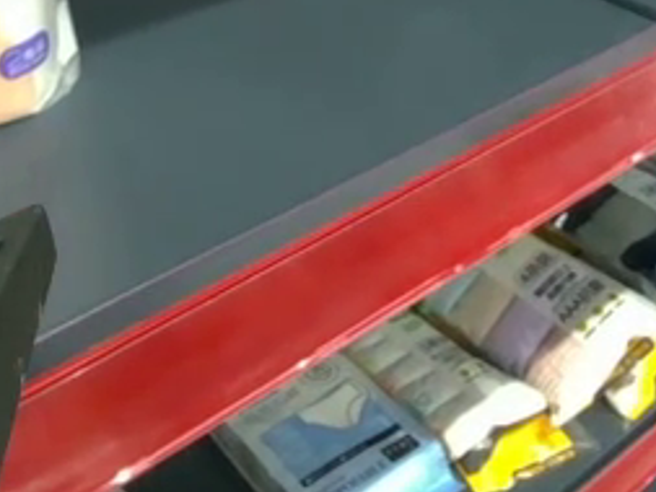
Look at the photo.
- Depth to the surface at (333, 164), please. A rough figure will do.
- 289 millimeters
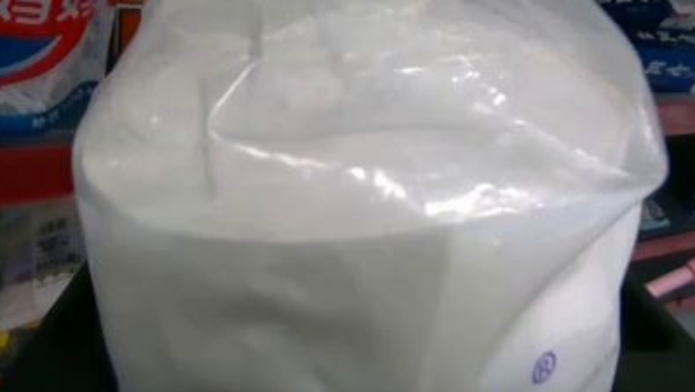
- Depth to the surface at (28, 72), please. A rough figure will do.
- 322 millimeters
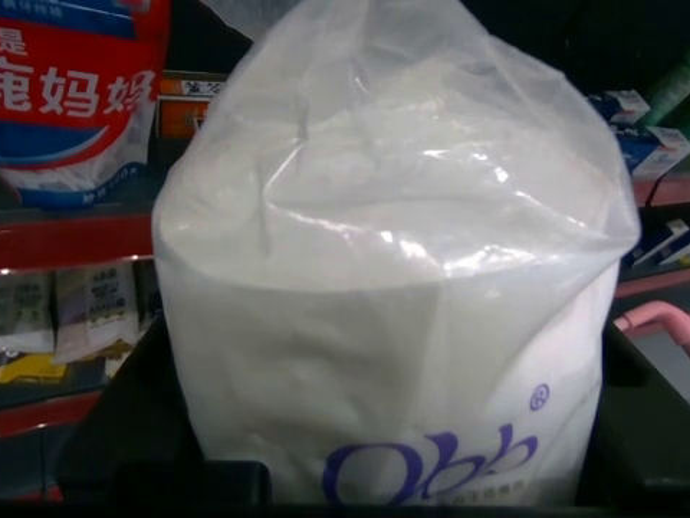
- Depth to the surface at (79, 344), please. A rough figure will do.
- 654 millimeters
